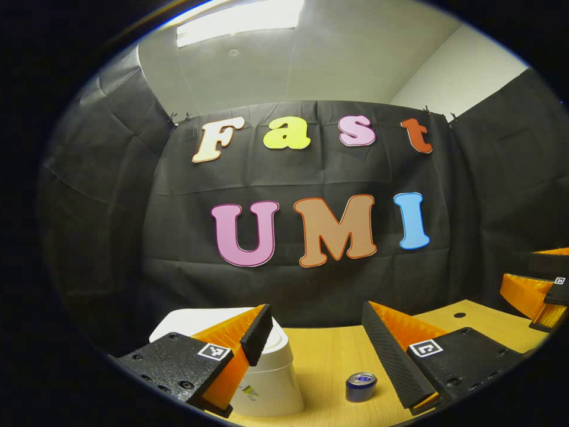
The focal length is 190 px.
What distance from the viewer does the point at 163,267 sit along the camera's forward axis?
0.773 meters

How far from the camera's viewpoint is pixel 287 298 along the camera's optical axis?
73.5cm

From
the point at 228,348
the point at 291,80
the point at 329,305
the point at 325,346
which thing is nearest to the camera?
the point at 228,348

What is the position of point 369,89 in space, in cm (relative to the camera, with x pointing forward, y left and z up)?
(159.6, -91.9, 169.0)

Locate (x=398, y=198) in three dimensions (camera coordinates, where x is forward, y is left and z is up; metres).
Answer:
(0.714, -0.499, 0.079)

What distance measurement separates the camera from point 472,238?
57.7cm

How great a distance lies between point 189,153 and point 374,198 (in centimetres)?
100.3

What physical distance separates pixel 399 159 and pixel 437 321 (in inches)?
34.63

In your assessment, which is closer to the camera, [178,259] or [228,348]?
[228,348]

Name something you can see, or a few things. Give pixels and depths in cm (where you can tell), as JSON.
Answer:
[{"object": "white garbage bin", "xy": [268, 379]}, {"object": "wooden counter", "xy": [322, 356], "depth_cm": 44.9}, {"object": "pop can", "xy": [361, 385]}]

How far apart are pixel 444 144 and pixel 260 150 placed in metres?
1.027

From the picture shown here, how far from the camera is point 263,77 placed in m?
1.532

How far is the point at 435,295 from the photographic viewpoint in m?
0.596

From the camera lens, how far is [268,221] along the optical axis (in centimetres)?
77.8

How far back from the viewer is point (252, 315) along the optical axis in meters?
0.128

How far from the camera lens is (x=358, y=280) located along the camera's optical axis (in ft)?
2.332

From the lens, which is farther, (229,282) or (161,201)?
(161,201)

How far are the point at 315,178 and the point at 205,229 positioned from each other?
0.565m
